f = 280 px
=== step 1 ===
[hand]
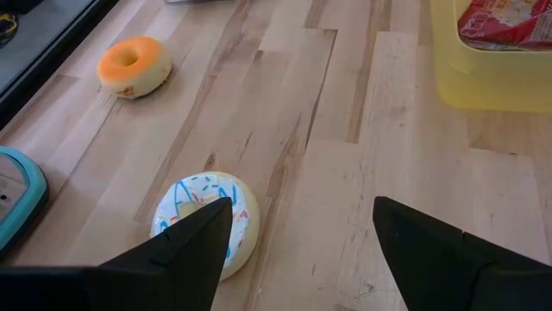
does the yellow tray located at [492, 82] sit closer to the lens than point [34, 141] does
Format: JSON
{"answer": true}

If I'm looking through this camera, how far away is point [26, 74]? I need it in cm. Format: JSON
{"answer_cm": 34.5}

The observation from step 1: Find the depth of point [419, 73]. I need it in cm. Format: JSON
{"answer_cm": 27.5}

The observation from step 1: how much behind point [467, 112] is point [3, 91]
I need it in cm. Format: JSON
{"answer_cm": 9.0}

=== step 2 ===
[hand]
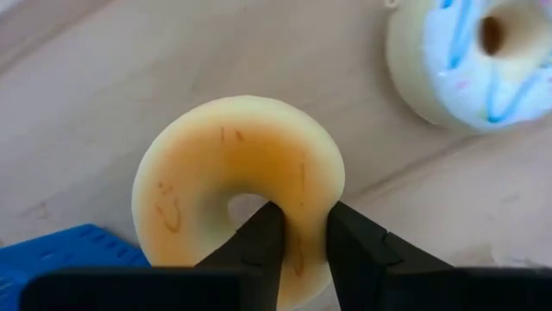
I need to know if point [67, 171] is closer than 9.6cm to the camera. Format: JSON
{"answer": false}

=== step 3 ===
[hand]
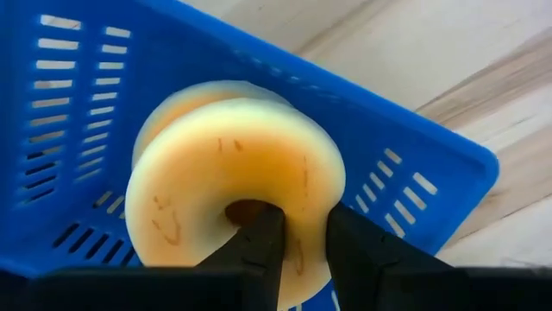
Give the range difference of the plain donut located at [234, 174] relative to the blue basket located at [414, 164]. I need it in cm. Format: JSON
{"answer_cm": -2.5}

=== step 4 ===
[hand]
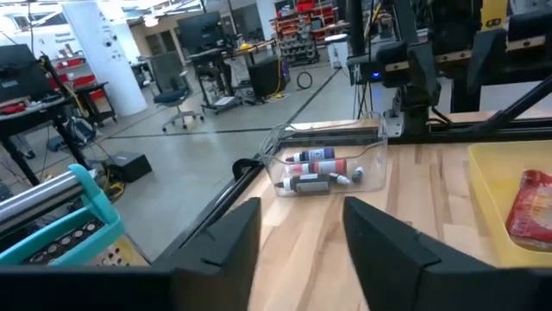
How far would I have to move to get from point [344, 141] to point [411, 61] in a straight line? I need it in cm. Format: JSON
{"answer_cm": 40.0}

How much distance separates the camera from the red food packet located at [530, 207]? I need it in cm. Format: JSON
{"answer_cm": 39.5}

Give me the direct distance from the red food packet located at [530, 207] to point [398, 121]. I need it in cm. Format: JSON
{"answer_cm": 35.9}

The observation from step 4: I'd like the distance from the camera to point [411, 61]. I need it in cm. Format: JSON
{"answer_cm": 36.6}

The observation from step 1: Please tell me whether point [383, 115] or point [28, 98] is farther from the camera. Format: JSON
{"answer": "point [28, 98]"}

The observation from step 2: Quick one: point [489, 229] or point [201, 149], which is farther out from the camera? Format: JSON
{"answer": "point [489, 229]"}

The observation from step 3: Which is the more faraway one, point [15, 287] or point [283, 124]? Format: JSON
{"answer": "point [15, 287]"}

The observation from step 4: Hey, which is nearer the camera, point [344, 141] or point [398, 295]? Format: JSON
{"answer": "point [398, 295]"}

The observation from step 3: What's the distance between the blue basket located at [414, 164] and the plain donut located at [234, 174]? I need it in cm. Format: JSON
{"answer_cm": 7.3}

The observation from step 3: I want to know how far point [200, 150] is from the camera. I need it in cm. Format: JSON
{"answer_cm": 8.3}

